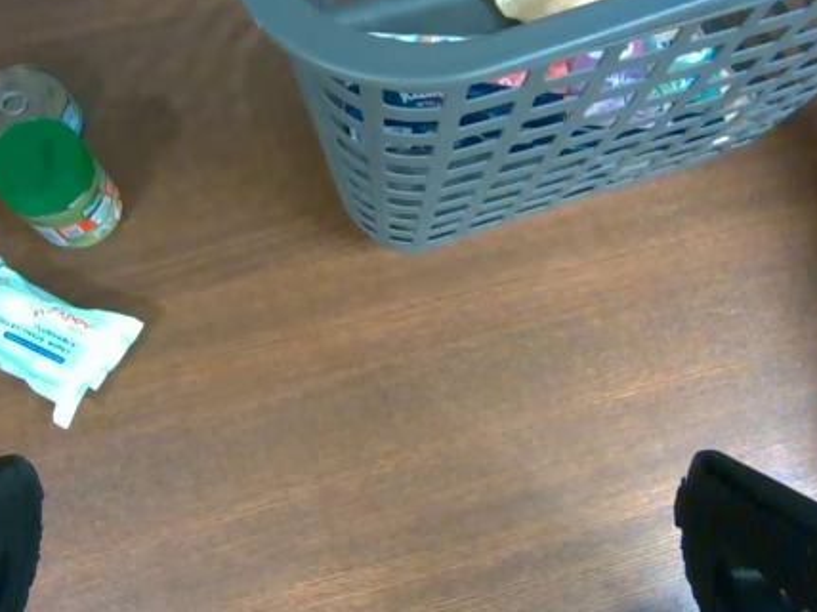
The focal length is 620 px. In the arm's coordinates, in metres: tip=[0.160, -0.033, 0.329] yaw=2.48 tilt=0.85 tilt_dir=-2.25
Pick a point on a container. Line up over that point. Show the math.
Container: at (42, 172)
Going straight down, the gripper lands at: (371, 519)
Error right in the image ≈ -0.224 m
Error up in the image ≈ 0.215 m
Image right, in the arm's axes = (cos(yaw), sin(yaw)) = (cos(2.48), sin(2.48)) = (-0.789, 0.614)
Image up, in the arm's axes = (-sin(yaw), cos(yaw)) = (-0.614, -0.789)
Move = error right · image right + error up · image up = -0.224 · (-0.789, 0.614) + 0.215 · (-0.614, -0.789) = (0.045, -0.307) m
Goal = tip + move = (0.160, -0.033) + (0.045, -0.307) = (0.205, -0.340) m
Distance to move = √(0.045² + (-0.307)²) = 0.310 m
Lined up already (within 0.02 m)? 0.310 ≥ 0.02, so no
